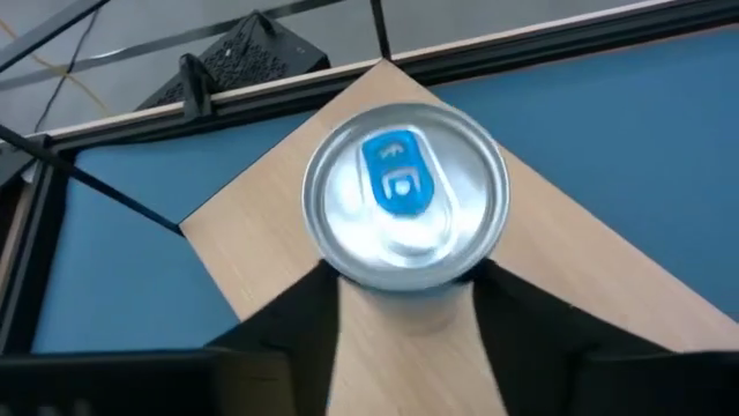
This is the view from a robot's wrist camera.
Distance of the point at (80, 37) from the lens?
1.788 m
Is the point at (531, 72) nearer the camera than the point at (706, 303), or is it the reverse?
the point at (706, 303)
Looking at this photo, would you say the point at (380, 327) is nearer to the camera than the point at (232, 136)? (Y/N)
Y
Tell me if the point at (579, 72) is farther away than the point at (184, 21). (Y/N)
N
